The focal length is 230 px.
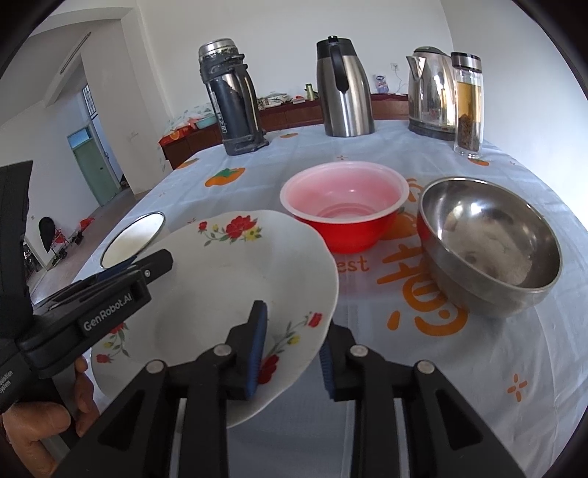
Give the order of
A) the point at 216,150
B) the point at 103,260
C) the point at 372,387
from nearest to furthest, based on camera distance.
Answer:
the point at 372,387
the point at 103,260
the point at 216,150

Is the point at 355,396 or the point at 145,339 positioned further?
the point at 145,339

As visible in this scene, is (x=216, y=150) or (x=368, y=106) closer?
(x=368, y=106)

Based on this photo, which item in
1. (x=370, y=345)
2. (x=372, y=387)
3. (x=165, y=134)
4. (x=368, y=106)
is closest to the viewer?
(x=372, y=387)

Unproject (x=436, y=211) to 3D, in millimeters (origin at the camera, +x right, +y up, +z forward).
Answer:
(114, 31, 144)

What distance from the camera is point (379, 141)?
1.372ft

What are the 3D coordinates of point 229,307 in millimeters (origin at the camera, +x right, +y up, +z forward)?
(-41, -40, 155)

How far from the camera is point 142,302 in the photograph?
9.9cm

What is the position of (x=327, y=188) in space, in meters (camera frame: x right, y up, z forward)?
(0.042, 0.066, 0.230)

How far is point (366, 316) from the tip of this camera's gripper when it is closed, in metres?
0.058

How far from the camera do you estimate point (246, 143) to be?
522mm

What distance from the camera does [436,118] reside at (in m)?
0.385

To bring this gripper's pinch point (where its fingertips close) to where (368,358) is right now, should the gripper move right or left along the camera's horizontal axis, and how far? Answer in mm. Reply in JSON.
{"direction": "right", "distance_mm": 28}

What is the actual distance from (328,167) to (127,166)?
13.515 feet

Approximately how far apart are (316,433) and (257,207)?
0.263 metres

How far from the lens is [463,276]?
0.093m

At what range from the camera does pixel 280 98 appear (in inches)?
76.78

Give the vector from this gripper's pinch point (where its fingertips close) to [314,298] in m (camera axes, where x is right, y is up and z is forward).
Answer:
(0.012, 0.013, -0.019)

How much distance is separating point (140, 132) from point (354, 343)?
374.3cm

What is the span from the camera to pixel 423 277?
158mm

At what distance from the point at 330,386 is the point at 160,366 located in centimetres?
6.0

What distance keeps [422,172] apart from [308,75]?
92.62 inches

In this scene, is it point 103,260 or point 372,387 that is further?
point 103,260

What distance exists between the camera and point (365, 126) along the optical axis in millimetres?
456

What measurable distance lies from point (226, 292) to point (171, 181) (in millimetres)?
520

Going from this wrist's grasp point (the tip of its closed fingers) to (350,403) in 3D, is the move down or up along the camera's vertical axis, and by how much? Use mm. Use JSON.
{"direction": "down", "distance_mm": 52}

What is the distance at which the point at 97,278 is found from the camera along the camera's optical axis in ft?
0.436
